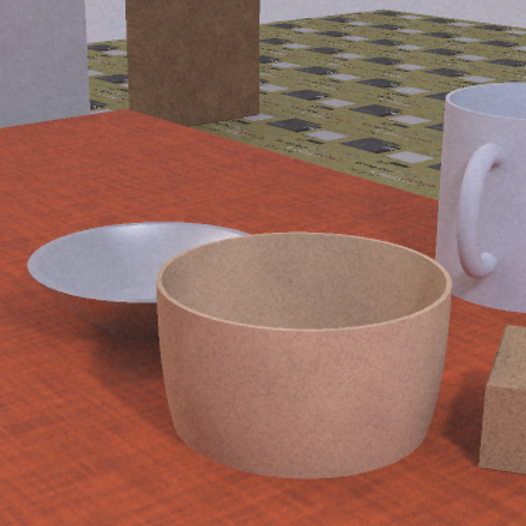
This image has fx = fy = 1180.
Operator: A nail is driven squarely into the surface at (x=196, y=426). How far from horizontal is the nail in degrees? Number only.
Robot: 9
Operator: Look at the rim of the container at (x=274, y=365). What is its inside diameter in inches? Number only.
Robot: 4.1
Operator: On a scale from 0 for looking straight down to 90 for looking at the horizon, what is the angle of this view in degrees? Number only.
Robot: 71
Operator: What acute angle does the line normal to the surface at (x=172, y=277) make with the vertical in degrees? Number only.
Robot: 90
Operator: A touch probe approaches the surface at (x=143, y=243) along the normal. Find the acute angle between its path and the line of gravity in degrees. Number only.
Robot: 46
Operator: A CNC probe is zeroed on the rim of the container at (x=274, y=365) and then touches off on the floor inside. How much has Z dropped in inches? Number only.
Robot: 2.1
